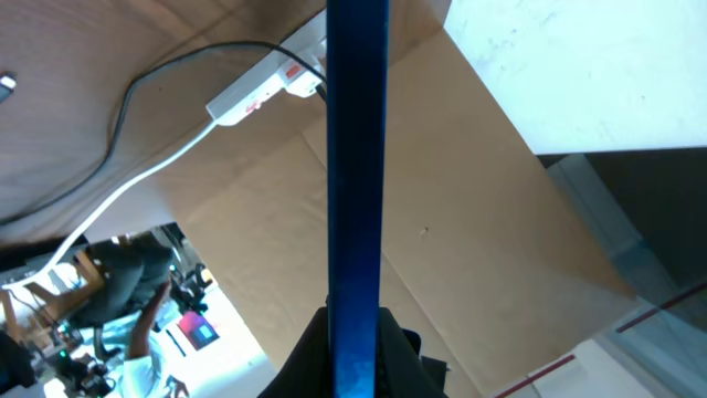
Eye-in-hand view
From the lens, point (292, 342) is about 36 inches away.
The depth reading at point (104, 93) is 12 inches.
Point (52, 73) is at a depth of 10 inches.
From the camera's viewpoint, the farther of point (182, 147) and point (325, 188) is point (325, 188).
